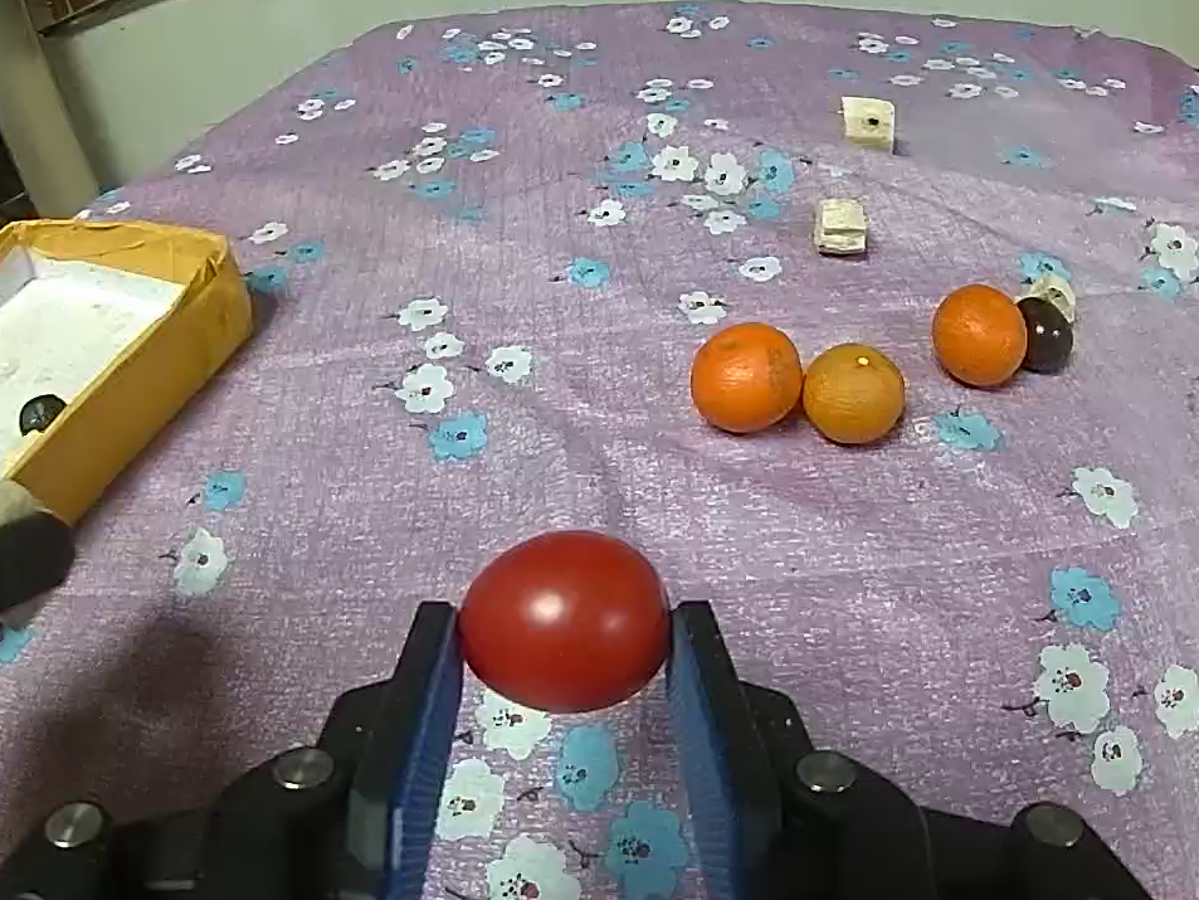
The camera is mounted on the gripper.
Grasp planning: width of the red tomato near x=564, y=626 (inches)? About 1.2 in.
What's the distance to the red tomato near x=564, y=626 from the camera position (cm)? About 10.2 cm.
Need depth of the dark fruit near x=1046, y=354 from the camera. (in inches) About 8.7 in.
